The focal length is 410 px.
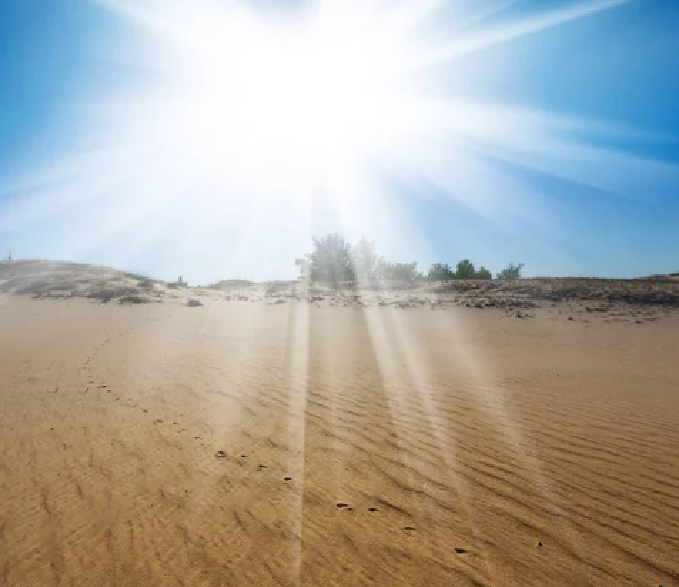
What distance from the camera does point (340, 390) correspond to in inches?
295

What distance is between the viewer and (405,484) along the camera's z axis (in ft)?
13.6

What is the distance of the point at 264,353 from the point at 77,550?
7.79m

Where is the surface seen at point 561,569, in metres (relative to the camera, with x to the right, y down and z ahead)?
(1.52, 1.91, 3.01)

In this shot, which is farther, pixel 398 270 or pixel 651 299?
pixel 398 270

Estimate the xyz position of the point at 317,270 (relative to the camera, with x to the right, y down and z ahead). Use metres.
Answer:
(-2.07, -1.96, 36.37)

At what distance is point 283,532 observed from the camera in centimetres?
337

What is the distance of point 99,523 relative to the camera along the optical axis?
3.42m

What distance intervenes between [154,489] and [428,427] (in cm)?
347

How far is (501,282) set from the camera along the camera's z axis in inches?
930

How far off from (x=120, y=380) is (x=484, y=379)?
293 inches

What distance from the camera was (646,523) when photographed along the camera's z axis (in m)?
3.58

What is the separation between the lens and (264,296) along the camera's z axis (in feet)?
87.2

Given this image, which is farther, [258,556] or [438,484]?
[438,484]

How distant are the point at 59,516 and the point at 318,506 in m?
2.33

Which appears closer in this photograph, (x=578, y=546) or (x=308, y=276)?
(x=578, y=546)

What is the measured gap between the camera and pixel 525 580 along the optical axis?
2.89m

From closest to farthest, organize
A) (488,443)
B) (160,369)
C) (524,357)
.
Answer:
(488,443) → (160,369) → (524,357)

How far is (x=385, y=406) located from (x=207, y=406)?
9.41 ft

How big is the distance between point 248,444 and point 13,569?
256 centimetres

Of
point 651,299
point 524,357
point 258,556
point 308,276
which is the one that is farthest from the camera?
point 308,276

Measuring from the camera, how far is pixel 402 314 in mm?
18929

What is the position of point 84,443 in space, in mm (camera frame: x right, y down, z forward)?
(-3268, 1925, 5056)
